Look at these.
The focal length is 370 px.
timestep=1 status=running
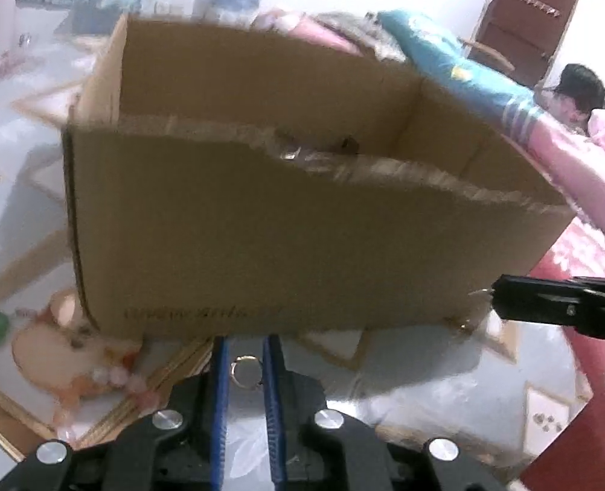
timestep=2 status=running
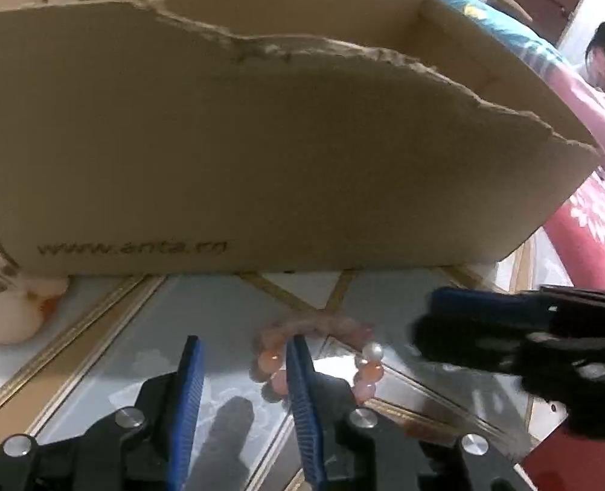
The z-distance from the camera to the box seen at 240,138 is 10.2 cm.
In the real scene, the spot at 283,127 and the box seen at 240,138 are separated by 1.3 cm, point to point.
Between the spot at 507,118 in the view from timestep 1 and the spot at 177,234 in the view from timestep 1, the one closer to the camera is the spot at 177,234 in the view from timestep 1.
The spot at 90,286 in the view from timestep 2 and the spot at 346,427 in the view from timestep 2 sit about 12.1 cm from each other.
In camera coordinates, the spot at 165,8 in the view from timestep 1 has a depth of 171.8 cm.
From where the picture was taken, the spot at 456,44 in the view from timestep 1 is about 96.2 cm away.
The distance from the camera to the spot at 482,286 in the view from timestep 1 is 23.8 cm.
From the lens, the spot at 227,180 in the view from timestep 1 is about 11.7 cm away.
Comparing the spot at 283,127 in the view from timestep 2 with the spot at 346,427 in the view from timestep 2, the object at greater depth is the spot at 283,127 in the view from timestep 2.
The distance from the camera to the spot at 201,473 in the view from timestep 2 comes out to 11.3 cm.
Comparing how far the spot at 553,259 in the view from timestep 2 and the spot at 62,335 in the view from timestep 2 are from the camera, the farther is the spot at 553,259 in the view from timestep 2.
